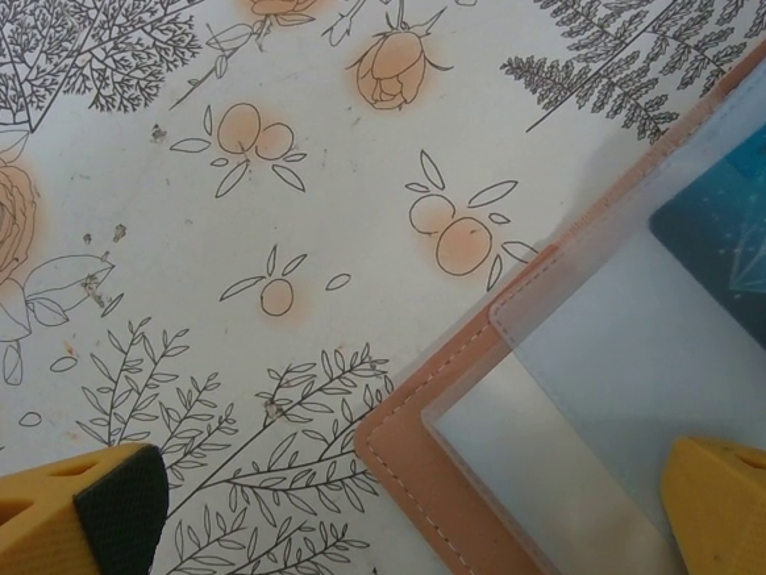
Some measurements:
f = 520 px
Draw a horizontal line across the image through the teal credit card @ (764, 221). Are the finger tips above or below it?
Below.
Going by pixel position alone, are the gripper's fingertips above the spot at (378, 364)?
No.
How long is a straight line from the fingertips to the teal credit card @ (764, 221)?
About 7.9 centimetres.
